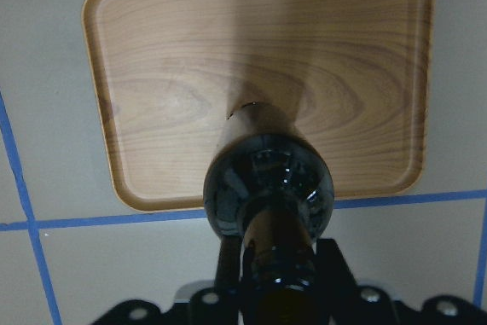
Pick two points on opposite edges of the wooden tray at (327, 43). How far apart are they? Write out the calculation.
Physical size: about 31.2 cm
Opposite edges: (98, 98), (427, 76)
Apparent size = sqrt((427 - 98)^2 + (98 - 76)^2) = 330 px
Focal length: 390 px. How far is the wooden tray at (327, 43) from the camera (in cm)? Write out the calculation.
Depth = focal length * physical size / apparent size = 390 * 31.2 / 330 = 36.9 cm
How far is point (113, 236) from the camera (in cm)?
42.0
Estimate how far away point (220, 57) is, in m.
0.365
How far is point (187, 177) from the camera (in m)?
0.400
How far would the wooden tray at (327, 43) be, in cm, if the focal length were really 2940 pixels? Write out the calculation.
Depth = focal length * physical size / apparent size = 2940 * 31.2 / 330 = 278.0 cm
